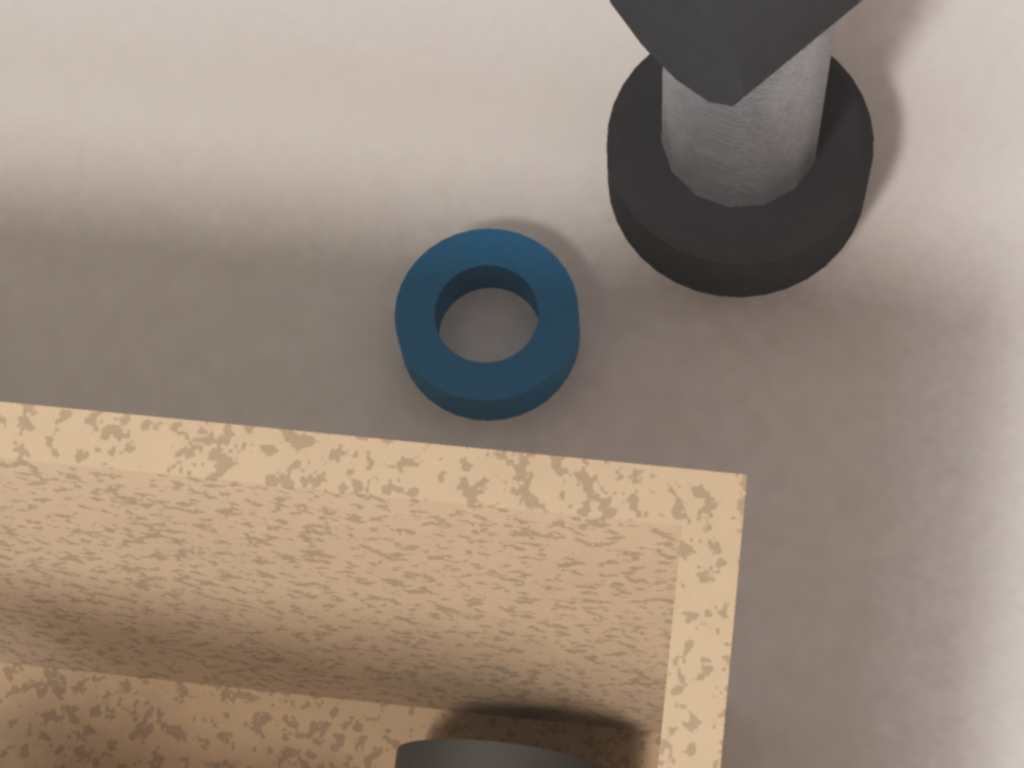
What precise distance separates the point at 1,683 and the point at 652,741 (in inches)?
7.71

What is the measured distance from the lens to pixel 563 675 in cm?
68.8

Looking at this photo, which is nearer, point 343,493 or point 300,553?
point 343,493

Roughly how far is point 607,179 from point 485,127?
0.044 metres

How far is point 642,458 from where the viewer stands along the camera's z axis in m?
0.776

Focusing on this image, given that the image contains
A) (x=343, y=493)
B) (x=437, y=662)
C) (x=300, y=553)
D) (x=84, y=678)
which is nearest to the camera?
(x=343, y=493)

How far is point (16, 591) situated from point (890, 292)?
11.39 inches

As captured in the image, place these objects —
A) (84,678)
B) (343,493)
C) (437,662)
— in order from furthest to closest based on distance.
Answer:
1. (84,678)
2. (437,662)
3. (343,493)

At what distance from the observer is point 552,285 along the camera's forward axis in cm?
77.7

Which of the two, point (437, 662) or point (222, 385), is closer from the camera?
point (437, 662)

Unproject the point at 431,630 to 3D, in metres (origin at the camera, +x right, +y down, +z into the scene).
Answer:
(-0.021, 0.064, 0.657)

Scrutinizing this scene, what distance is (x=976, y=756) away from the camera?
0.741 m

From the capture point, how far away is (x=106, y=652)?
2.395 ft

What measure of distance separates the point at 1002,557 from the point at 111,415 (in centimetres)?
31.6

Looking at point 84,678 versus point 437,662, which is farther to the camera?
point 84,678

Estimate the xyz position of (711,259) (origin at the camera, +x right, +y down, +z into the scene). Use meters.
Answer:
(0.060, -0.038, 0.764)

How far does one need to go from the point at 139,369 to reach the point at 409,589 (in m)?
0.205

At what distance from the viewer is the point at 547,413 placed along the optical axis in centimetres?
78.3

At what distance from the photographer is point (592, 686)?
69.7 centimetres

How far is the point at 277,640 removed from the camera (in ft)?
2.261

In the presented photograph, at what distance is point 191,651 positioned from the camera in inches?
28.16

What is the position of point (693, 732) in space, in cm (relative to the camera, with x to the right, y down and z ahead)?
(3.8, 7.2, 52.5)

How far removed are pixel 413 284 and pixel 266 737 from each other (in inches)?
5.70
